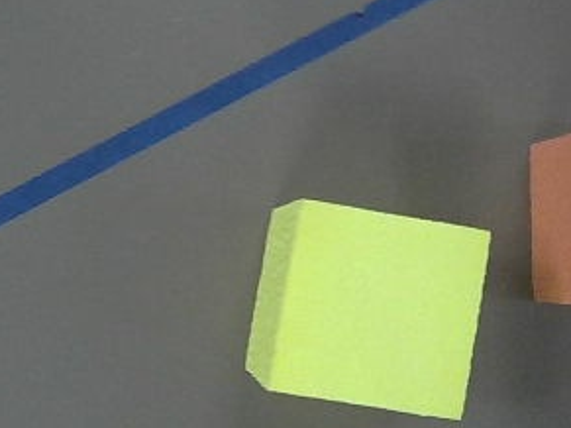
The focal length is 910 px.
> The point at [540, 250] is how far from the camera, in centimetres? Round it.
35 cm
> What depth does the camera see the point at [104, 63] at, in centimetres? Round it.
33 cm
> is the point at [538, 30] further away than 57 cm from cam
no
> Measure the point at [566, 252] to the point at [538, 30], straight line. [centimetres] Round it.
9 cm
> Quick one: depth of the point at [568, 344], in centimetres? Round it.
36 cm
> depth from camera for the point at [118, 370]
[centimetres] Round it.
33 cm
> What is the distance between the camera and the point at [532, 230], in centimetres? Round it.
36 cm
